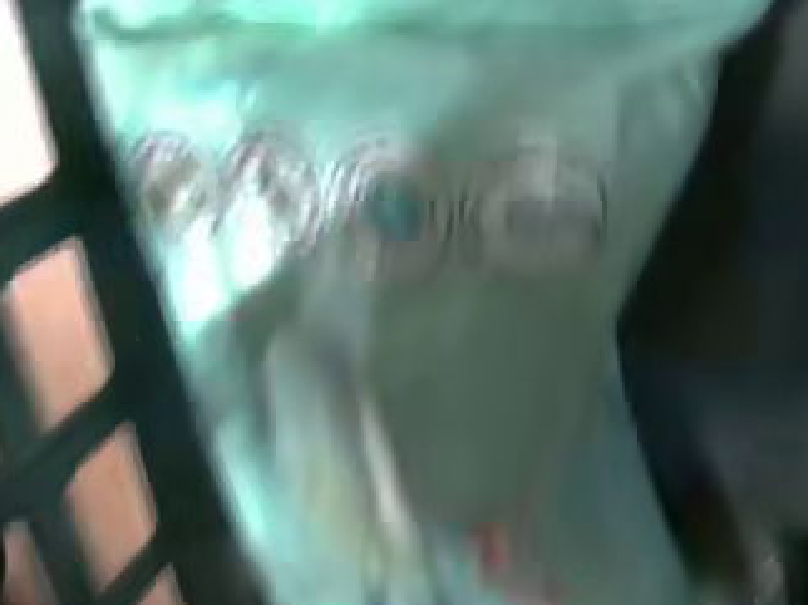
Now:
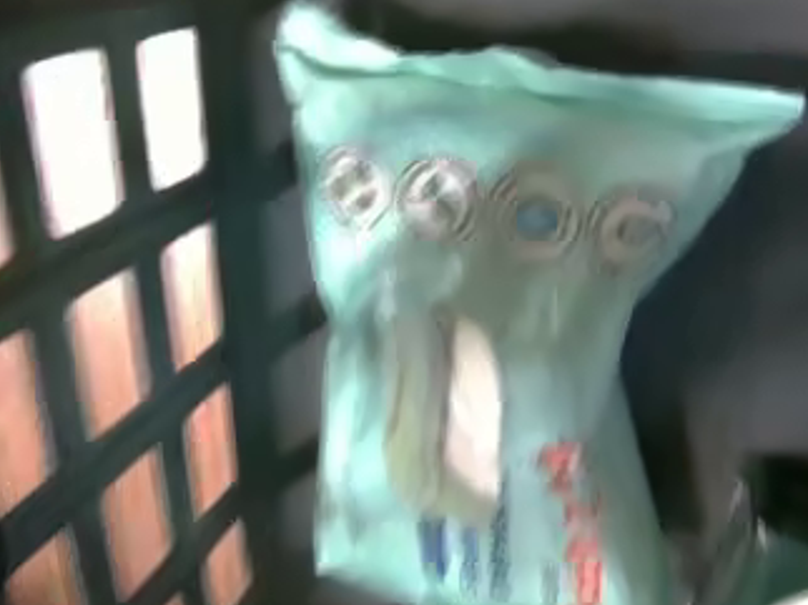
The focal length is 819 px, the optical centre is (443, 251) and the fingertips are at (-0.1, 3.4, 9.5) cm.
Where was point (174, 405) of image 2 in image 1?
[48, 466]
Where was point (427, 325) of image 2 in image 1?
[315, 371]
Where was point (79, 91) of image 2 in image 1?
out of view
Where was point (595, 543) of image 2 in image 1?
out of view
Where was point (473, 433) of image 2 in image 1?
[391, 506]
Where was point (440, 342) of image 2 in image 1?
[339, 393]
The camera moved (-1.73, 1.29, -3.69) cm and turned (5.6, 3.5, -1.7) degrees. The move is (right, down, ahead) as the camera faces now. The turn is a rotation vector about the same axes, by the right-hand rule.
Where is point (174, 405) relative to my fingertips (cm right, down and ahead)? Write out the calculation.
Same point in image 1: (48, 466)
Lens distortion: small
With the camera's turn undone = (48, 466) rotated by (-5.6, -3.5, 1.7) degrees = (-37, 549)
Shift in x = -37 - 174 = -211 px
Pixels from centre = -37 - 443 = -480 px
Depth = (focal length * move right - pixels from centre * move ahead) / shift = (819 * (-1.73) - (-480) * (-3.69)) / (-211) = (-1416.87 - 1771.2) / (-211) = -3188.07 / (-211) = 15.1 cm
Right of the camera = (x - centre x) * depth / focal length = (174 - 443) * 15.1 / 819 = -5.0 cm
Down from the camera = (y - centre y) * depth / focal length = (405 - 251) * 15.1 / 819 = 2.8 cm
From the fingertips = (right, down, depth) - fingertips = (-5.0, 2.8, 15.1) - (-0.1, 3.4, 9.5) = (-4.9, -0.6, 5.6) cm
Between the fingers? no
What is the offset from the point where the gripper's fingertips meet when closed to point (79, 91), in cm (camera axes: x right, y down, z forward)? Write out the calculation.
Same point in image 1: out of view, so can't triangulate
Estimated depth: about 11.6 cm
Right of the camera = (x - centre x) * depth / focal length = (79 - 443) * 11.6 / 819 = -5.2 cm
Down from the camera = (y - centre y) * depth / focal length = (91 - 251) * 11.6 / 819 = -2.3 cm
From the fingertips = (right, down, depth) - fingertips = (-5.2, -2.3, 11.6) - (-0.1, 3.4, 9.5) = (-5.1, -5.7, 2.1) cm
Between the fingers? no
